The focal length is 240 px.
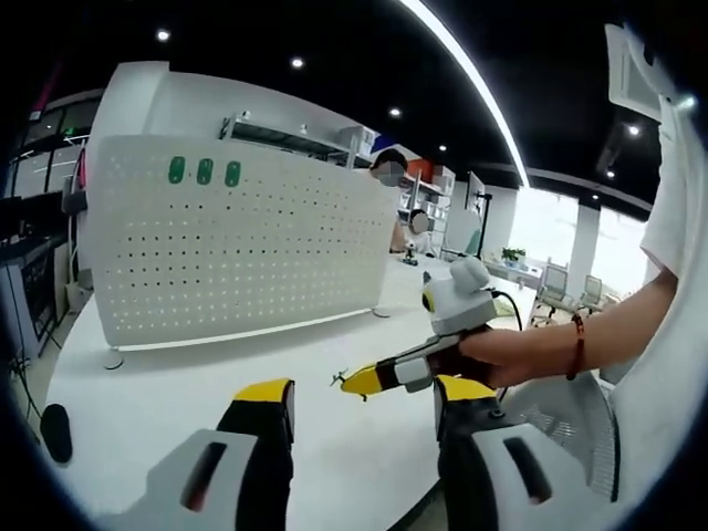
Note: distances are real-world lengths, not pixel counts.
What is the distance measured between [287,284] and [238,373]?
21.2 centimetres

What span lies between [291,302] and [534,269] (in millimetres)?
4222

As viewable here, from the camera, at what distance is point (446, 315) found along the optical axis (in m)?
0.216

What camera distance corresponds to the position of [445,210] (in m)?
4.730

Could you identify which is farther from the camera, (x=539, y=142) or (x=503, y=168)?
(x=503, y=168)

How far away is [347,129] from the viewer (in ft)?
9.298

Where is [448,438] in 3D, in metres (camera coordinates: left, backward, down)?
(-0.035, -0.070, 0.066)

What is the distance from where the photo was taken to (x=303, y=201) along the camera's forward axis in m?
0.445

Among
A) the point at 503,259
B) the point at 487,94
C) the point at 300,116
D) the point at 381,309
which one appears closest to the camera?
the point at 381,309

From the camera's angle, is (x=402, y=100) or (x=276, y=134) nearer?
(x=276, y=134)

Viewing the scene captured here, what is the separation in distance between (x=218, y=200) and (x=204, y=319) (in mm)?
218

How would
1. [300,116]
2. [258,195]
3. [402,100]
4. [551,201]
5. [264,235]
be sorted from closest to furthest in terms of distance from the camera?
[258,195] < [264,235] < [300,116] < [402,100] < [551,201]

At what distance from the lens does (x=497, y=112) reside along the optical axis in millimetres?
1891

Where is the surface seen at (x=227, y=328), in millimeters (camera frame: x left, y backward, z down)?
(262, -401, 113)

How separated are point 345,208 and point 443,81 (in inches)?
118.02

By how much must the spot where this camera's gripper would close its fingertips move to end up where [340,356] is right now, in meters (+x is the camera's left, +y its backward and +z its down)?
(0.036, -0.314, 0.118)

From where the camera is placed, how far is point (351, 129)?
2799mm

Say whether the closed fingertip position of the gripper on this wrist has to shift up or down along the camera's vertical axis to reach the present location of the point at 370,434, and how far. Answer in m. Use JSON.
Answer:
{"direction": "down", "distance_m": 0.169}

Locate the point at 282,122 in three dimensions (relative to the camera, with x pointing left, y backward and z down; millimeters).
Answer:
(994, -2458, -1919)

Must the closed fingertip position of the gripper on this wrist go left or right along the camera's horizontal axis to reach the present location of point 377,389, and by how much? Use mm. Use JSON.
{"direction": "right", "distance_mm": 21}

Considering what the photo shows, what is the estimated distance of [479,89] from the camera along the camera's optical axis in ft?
5.131

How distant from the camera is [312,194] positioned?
0.454 m

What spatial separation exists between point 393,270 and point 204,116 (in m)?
2.645

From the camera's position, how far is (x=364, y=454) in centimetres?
22.5

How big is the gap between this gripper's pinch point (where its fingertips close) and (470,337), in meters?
0.140

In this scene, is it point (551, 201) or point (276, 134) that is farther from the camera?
point (551, 201)

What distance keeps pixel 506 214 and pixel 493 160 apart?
1316 mm
